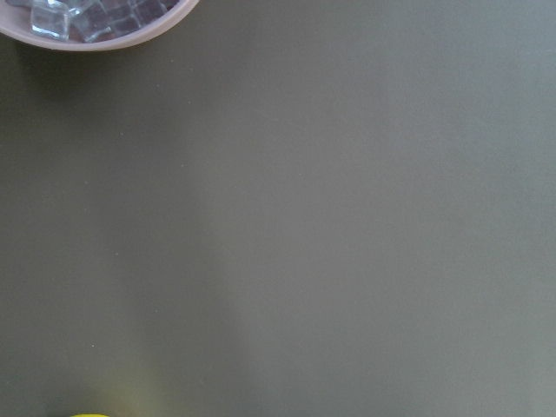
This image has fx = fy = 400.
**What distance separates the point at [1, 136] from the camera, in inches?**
13.5

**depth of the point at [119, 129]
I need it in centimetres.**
34.4

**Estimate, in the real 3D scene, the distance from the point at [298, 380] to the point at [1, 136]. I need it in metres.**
0.350

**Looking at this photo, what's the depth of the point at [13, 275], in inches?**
14.5

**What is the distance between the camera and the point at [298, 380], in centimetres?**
39.4

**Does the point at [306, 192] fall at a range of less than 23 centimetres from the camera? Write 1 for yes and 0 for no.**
0

